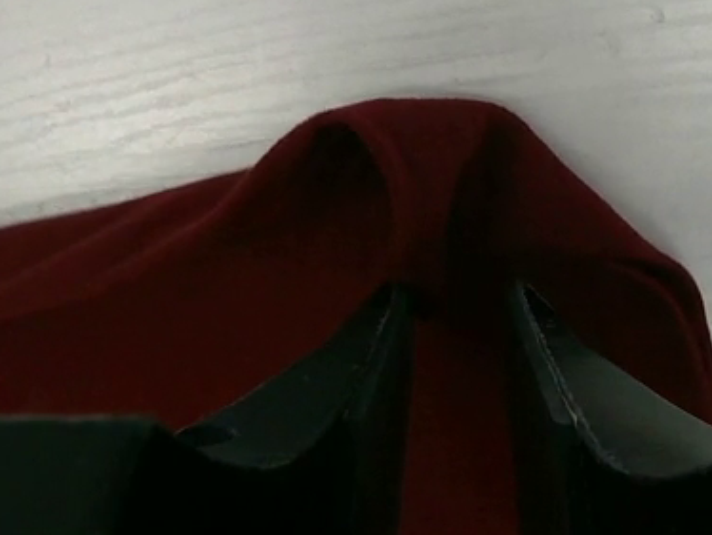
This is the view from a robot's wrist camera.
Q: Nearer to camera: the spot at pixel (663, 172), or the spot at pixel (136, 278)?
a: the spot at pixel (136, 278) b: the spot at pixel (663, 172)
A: b: the spot at pixel (663, 172)
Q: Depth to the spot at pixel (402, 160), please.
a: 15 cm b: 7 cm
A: a: 15 cm
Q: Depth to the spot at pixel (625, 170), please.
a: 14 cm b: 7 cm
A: a: 14 cm
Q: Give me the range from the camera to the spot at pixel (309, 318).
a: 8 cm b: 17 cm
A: b: 17 cm
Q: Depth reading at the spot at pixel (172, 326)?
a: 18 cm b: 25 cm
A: a: 18 cm
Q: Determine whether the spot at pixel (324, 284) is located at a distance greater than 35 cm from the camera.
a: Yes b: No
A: b: No
